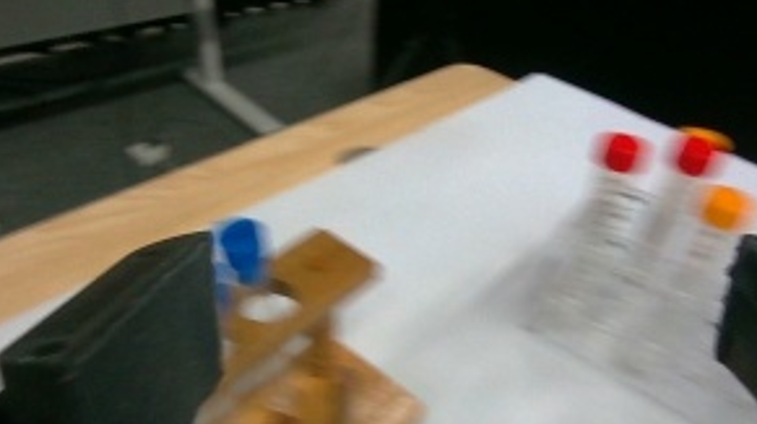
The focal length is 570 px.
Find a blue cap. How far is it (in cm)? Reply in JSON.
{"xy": [243, 240], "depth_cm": 18.7}
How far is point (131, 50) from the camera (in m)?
1.936
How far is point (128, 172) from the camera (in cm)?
142.7
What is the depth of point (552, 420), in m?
0.288
